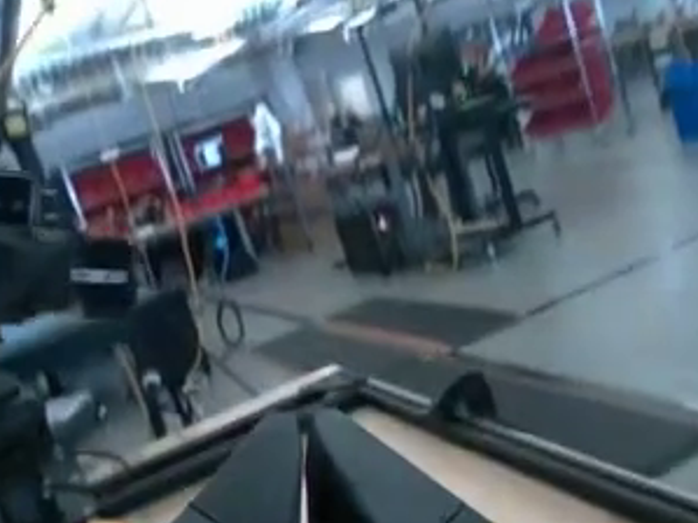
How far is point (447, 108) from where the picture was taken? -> about 5.28 metres
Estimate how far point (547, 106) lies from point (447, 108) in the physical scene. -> about 0.76 metres
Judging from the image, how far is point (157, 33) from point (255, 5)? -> about 0.67 metres
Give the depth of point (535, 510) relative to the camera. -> about 0.54 metres
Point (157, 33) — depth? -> about 4.86 metres
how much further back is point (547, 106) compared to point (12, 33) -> about 1.49 metres
